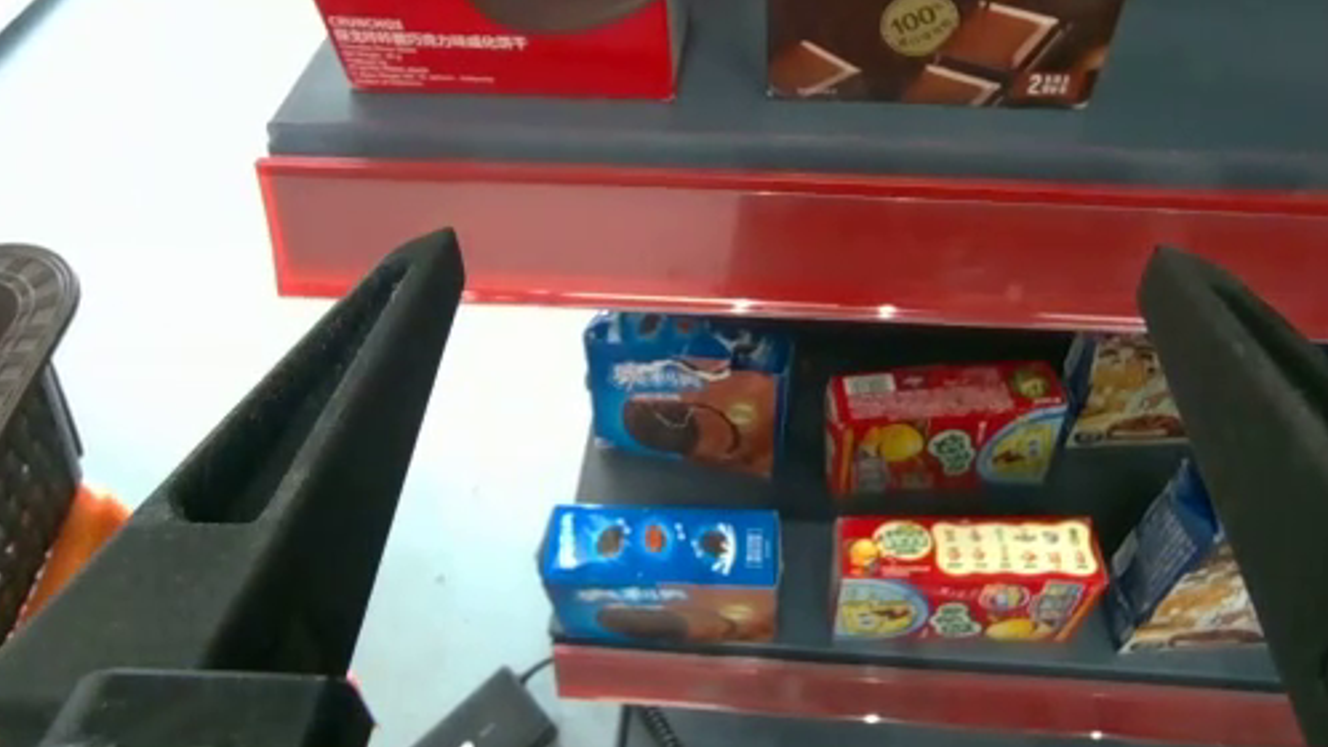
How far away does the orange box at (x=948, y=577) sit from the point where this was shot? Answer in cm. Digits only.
49.7
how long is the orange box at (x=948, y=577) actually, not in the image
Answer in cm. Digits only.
15.3
